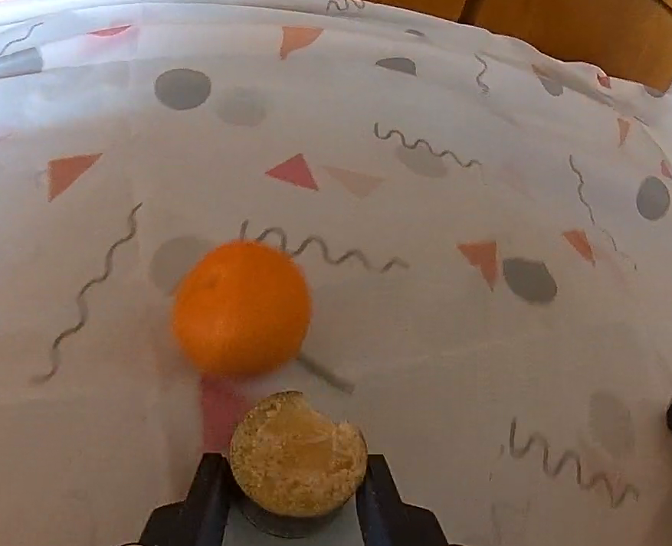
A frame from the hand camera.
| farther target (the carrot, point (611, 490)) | Not visible. |
| pixel of the patterned cloth | (448, 286) |
| orange (x, y) | (243, 318) |
| distance from point (99, 53) to point (145, 120) | 0.053 m. |
